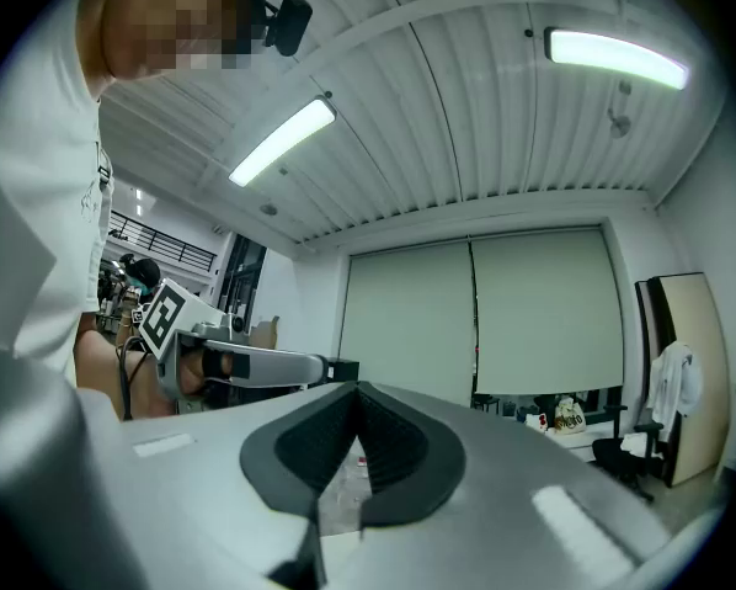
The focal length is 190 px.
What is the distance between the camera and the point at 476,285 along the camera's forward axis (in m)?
2.04

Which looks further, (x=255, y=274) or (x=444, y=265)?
(x=255, y=274)

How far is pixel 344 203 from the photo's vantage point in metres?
2.28

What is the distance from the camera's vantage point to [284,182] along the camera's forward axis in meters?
1.89

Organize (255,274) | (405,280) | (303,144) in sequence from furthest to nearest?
(255,274) > (405,280) > (303,144)

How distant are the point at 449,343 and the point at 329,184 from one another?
91.27 inches

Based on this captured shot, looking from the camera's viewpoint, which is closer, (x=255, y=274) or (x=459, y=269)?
(x=459, y=269)

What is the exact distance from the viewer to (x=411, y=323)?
2.32 meters

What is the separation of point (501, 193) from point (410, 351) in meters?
2.19

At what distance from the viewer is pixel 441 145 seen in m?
1.35

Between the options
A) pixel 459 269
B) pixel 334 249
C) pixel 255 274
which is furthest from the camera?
pixel 255 274

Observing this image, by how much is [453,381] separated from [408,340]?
72.5cm

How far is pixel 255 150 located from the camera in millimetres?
1089

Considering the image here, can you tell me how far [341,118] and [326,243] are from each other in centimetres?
200.6

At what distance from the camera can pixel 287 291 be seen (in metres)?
3.39

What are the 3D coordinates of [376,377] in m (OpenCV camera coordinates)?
(0.109, 1.097, 2.363)

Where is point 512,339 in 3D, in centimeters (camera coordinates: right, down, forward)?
(155.5, 48.2, 170.4)

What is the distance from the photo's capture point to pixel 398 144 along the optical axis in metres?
1.40

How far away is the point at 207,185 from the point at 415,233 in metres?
2.68

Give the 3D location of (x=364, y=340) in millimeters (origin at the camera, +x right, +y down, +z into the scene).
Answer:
(-42, 640, 2572)

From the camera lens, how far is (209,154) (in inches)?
51.66

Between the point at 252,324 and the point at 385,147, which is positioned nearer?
the point at 385,147

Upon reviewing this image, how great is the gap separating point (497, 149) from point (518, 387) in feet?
7.69
